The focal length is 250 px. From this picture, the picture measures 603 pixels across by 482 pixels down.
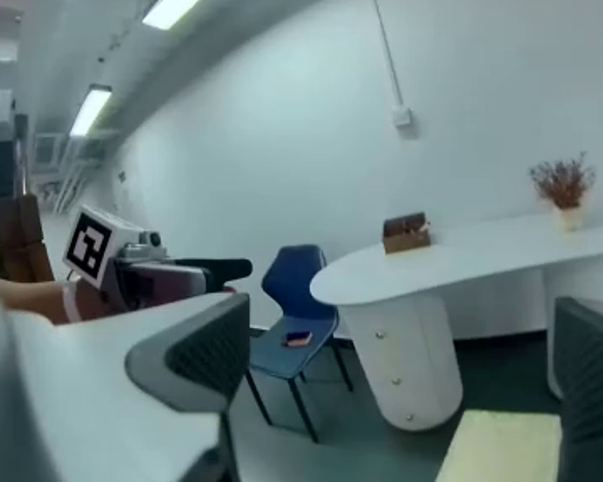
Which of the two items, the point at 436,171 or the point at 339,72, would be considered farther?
the point at 339,72

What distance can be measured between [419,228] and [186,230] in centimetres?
210.0

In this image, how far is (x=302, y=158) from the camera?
1.45 meters

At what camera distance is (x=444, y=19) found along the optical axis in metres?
0.75

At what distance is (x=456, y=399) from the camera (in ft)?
3.10

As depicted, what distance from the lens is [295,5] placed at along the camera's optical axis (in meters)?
1.19

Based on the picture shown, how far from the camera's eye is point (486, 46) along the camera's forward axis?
0.69m

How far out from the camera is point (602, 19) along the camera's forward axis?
0.28m

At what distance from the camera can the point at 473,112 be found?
83.7cm

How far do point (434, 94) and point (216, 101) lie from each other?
61.40 inches

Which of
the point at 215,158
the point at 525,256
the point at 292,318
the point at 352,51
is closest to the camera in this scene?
the point at 525,256

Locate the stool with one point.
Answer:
(494,479)

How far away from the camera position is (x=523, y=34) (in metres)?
0.56

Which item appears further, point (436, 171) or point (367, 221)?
point (367, 221)

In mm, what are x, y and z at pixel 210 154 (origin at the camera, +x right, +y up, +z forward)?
(-725, 621, 1939)

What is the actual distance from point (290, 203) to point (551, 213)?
1414 mm

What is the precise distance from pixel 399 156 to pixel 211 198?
1.50 meters

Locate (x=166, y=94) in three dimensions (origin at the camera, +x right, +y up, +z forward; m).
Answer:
(-1.363, 1.260, 2.177)
